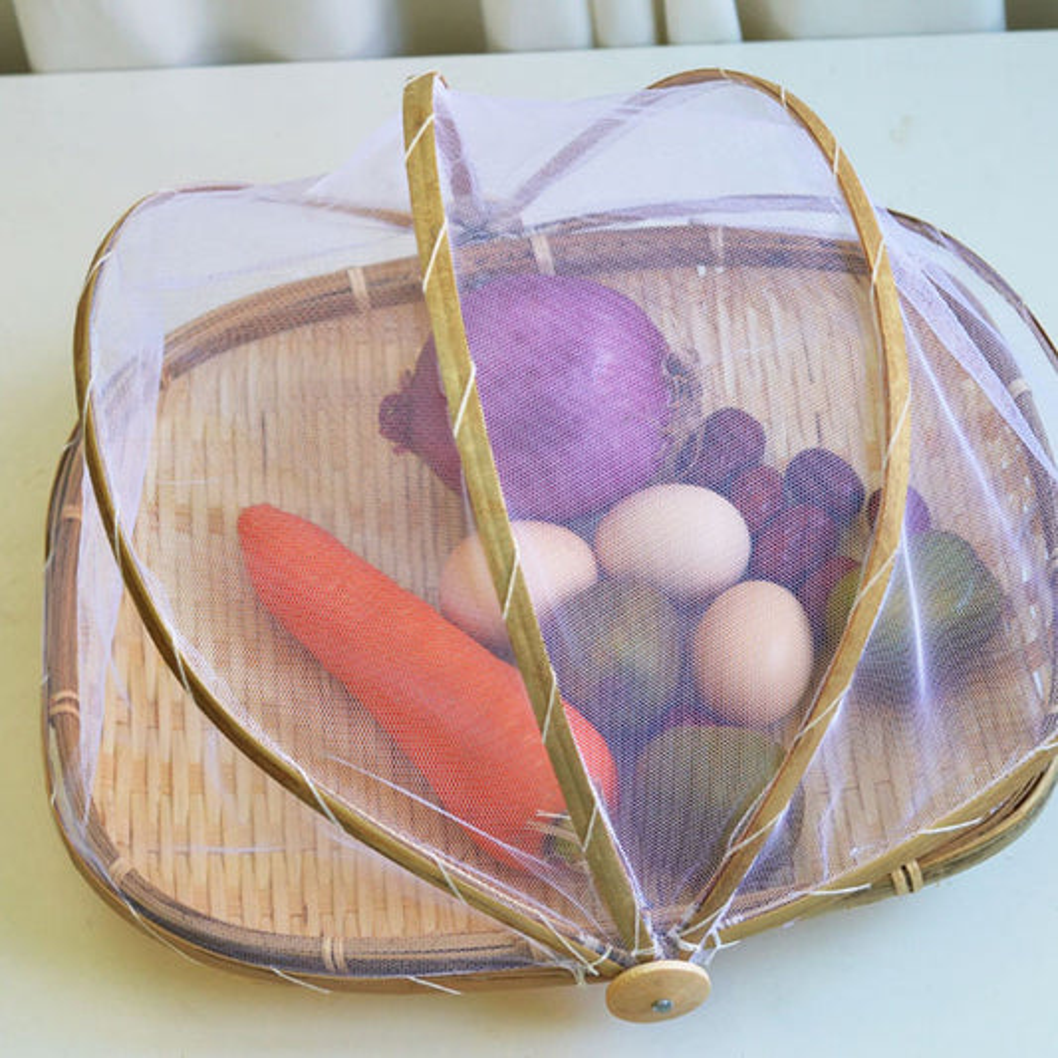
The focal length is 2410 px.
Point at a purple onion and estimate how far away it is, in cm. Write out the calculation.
Position in the image: (548, 396)
Endpoints: (380, 405), (665, 390)
Span in pixels = √((665 − 380)² + (405 − 390)²) = 285 px
Physical span ≈ 10.3 cm
Distance = focal length × physical span ÷ span in pixels = 2410 × 10.3 ÷ 285 = 87.1 cm
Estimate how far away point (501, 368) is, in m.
0.850
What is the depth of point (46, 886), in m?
0.969
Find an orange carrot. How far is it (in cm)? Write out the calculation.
Position in the image: (417, 683)
Endpoints: (243, 513), (560, 814)
Span in pixels = √((560 − 243)² + (814 − 513)²) = 437 px
Physical span ≈ 15.9 cm
Distance = focal length × physical span ÷ span in pixels = 2410 × 15.9 ÷ 437 = 87.7 cm
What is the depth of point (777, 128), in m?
0.945
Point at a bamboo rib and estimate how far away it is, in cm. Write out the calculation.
Position in the image: (501, 521)
Endpoints: (405, 92), (632, 949)
Span in pixels = √((632 − 405)² + (949 − 92)²) = 887 px
Physical span ≈ 29.6 cm
Distance = focal length × physical span ÷ span in pixels = 2410 × 29.6 ÷ 887 = 80.4 cm
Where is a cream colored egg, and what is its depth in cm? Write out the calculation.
Position in the image: (540, 570)
Endpoints: (441, 606), (590, 548)
Span in pixels = √((590 − 441)² + (606 − 548)²) = 160 px
Physical span ≈ 5.5 cm
Distance = focal length × physical span ÷ span in pixels = 2410 × 5.5 ÷ 160 = 82.8 cm
